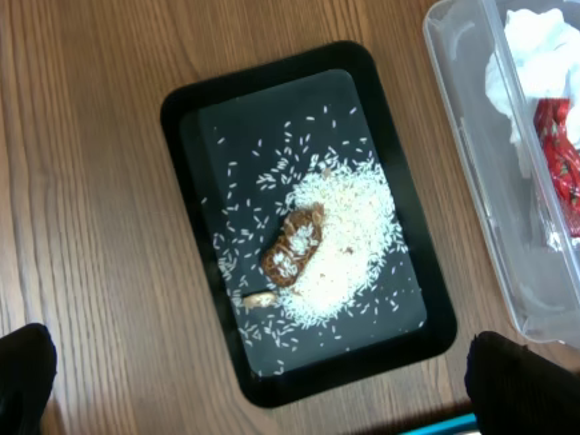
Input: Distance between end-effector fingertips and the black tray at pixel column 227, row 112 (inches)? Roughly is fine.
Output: About 13 inches.
